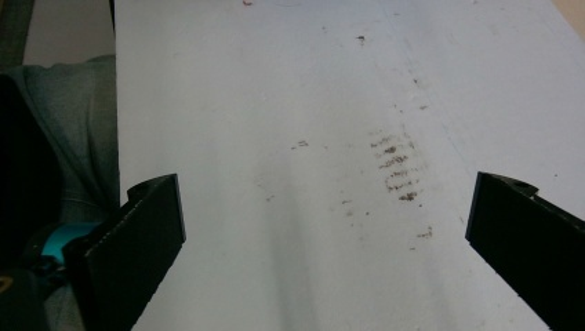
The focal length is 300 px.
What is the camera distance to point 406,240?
0.806 feet

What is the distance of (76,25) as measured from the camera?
3.822ft

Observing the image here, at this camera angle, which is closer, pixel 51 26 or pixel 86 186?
pixel 86 186

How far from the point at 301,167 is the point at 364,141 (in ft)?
0.21

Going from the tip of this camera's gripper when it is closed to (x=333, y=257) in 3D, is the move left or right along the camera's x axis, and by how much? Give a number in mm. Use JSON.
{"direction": "right", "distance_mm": 24}

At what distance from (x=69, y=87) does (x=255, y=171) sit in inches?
11.18

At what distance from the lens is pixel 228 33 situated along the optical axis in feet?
1.06

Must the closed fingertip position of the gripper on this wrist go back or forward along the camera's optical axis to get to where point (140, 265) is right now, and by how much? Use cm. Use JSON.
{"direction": "back", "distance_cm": 3.8}

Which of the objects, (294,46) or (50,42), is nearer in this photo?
(294,46)

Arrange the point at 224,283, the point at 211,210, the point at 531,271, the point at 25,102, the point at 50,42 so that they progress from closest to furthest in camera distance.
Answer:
1. the point at 531,271
2. the point at 224,283
3. the point at 211,210
4. the point at 25,102
5. the point at 50,42

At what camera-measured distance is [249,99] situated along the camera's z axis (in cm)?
29.3

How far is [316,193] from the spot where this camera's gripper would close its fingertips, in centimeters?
14.9

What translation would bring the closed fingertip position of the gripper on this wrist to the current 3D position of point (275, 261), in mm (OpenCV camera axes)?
(-22, 70, 125)

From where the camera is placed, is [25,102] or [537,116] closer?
[537,116]

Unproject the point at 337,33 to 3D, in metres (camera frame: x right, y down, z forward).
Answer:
(0.050, -0.144, 0.329)

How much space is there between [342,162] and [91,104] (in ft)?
1.04

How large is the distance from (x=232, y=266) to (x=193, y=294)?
0.113ft

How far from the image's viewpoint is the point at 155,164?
0.27 metres

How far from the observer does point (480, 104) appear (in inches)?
11.75

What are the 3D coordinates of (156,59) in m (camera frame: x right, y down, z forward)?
(-0.140, -0.109, 0.309)

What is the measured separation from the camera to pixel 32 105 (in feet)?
1.16

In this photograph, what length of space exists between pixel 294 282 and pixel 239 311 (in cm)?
4.6

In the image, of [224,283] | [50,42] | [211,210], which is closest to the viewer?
[224,283]

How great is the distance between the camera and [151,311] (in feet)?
0.73

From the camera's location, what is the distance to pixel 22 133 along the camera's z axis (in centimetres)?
32.1

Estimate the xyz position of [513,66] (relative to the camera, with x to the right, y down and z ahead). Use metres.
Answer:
(0.237, -0.105, 0.318)

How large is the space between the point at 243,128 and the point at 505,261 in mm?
234
